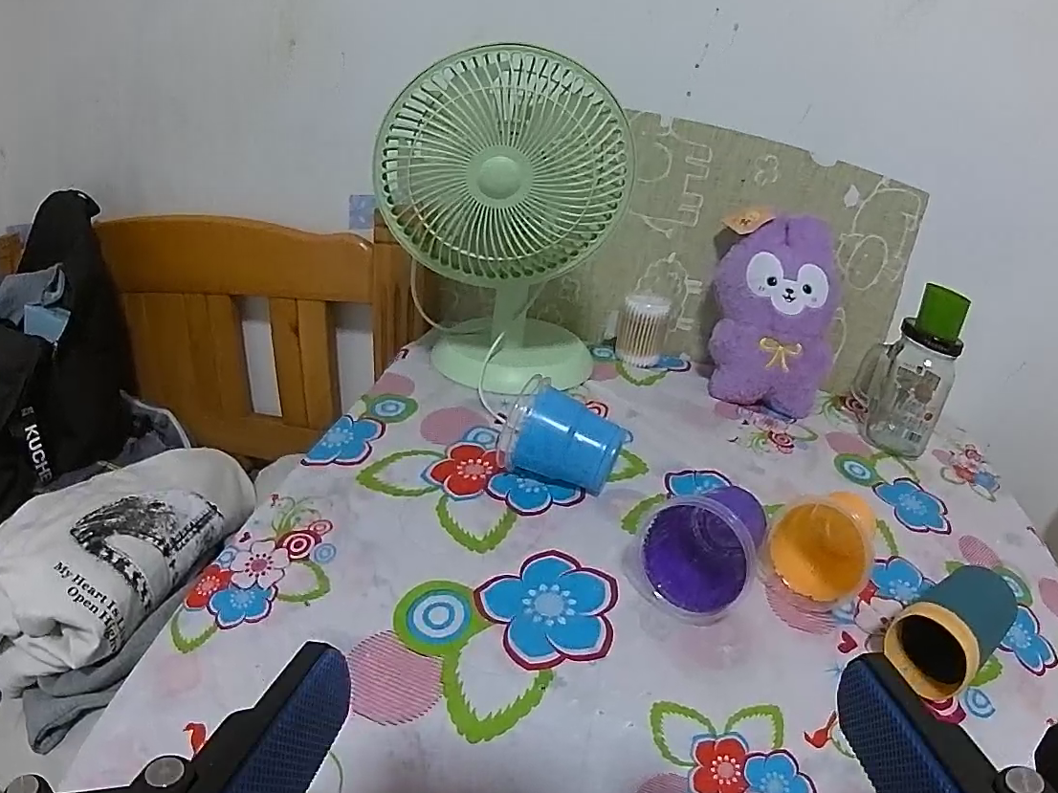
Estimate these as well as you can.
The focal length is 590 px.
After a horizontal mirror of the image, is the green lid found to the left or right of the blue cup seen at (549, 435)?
Left
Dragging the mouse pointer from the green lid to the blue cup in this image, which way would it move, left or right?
Left
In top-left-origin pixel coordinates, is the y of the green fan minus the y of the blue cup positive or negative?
Negative
